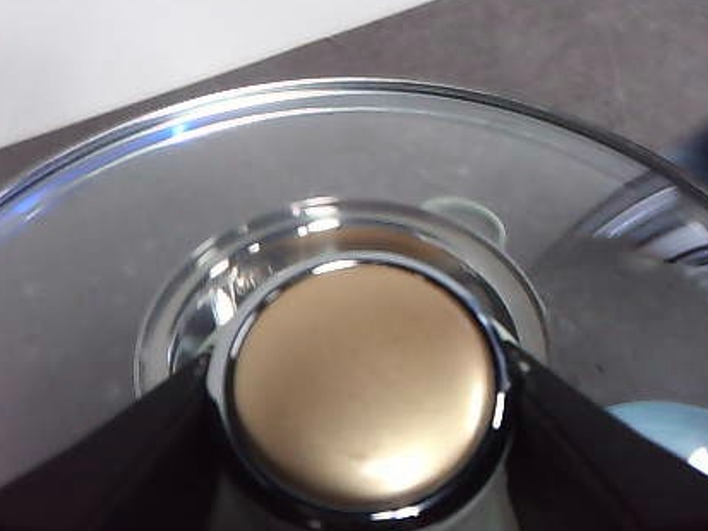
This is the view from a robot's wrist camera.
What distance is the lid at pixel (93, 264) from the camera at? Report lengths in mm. The distance from the camera to the lid at pixel (93, 264) is 188 millimeters.
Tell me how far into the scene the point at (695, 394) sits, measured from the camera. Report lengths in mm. In this image, the depth of the point at (695, 394) is roughly 564 millimeters.
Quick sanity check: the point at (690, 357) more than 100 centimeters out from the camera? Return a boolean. False
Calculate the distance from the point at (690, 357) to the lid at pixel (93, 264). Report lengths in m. Straight-line distance, the point at (690, 357) to the lid at pixel (93, 264): 0.485 meters.
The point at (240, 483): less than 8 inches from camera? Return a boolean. True
